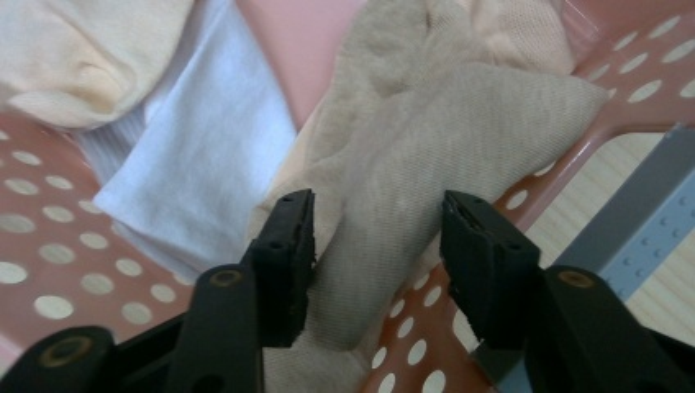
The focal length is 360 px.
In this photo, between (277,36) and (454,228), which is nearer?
(454,228)

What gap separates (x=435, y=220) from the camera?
9.9 cm

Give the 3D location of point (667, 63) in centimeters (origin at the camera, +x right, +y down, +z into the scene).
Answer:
(9.7, -4.0, 10.6)

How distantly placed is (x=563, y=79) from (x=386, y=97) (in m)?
0.062

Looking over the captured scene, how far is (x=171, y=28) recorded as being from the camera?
124 mm

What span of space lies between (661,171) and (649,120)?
0.85 inches

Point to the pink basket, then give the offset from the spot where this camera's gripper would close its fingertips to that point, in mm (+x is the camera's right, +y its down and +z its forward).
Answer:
[49,271], offset (-95, 13, -10)

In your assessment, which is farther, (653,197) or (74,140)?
(74,140)

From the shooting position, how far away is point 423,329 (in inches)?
4.66

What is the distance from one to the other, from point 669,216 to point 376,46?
0.350 feet

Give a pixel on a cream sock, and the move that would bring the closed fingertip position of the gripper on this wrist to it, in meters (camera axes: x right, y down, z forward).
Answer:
[74, 56], offset (-0.109, -0.060, 0.017)

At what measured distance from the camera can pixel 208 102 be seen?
0.429 feet

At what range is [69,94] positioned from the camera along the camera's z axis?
0.131 meters

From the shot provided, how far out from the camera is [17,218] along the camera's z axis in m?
0.109

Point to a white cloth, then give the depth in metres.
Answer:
(197,154), 0.131 metres

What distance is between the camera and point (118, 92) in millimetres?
129

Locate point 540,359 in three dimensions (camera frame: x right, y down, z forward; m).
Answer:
(0.035, 0.029, 0.063)

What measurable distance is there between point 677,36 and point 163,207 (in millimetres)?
176

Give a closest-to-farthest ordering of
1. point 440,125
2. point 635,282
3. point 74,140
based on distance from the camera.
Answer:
point 635,282, point 440,125, point 74,140

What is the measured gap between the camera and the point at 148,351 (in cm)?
6.3

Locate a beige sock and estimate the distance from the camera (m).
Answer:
(435,140), 0.109 m
